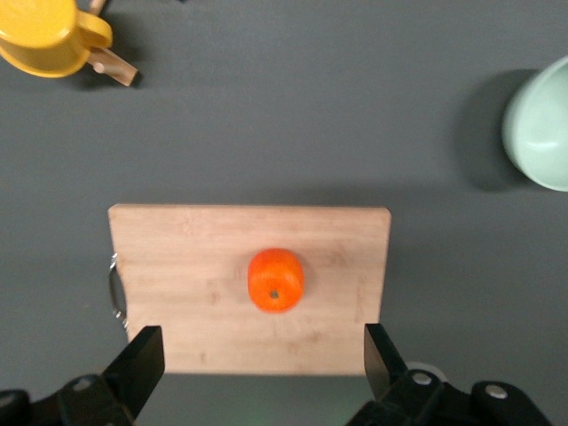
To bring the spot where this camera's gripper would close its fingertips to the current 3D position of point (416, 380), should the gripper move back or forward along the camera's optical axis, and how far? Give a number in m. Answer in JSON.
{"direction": "back", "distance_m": 0.060}

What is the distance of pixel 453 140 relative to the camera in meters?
0.389

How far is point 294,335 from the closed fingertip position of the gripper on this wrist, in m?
0.308

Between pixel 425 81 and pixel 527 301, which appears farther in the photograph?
pixel 527 301

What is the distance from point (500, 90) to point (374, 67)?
142mm

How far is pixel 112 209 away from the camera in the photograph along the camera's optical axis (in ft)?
1.315

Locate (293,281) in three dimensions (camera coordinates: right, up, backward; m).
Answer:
(0.007, -0.070, -0.373)

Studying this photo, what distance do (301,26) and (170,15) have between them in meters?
0.134

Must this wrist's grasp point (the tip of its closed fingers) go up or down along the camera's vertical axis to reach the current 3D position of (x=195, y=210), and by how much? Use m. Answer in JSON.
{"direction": "up", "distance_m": 0.069}

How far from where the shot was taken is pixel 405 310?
1.505 feet

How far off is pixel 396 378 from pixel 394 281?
35.0cm

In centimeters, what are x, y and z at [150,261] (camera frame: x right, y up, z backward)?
(-16.7, -5.5, -42.1)

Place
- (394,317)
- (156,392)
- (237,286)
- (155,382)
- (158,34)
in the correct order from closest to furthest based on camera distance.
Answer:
(155,382), (158,34), (237,286), (394,317), (156,392)

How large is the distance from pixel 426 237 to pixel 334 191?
0.132m

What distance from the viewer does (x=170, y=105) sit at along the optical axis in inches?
14.78

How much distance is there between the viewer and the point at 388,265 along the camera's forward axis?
438 mm

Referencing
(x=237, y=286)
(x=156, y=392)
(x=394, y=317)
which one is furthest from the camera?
(x=156, y=392)

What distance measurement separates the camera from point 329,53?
36.1 cm

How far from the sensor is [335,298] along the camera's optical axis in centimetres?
43.9

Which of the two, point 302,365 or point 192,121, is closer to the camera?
point 192,121

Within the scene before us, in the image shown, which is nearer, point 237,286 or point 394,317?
point 237,286

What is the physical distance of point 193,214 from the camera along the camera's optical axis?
0.402 meters

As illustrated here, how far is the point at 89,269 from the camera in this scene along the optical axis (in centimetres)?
43.7

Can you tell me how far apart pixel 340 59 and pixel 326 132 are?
0.254 ft

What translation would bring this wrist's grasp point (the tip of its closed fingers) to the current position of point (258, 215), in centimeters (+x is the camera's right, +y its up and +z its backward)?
(-2.2, 6.4, -23.9)

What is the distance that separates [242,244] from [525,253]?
35.8 centimetres

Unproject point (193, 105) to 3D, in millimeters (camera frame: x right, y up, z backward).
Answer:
(-103, 122, -376)
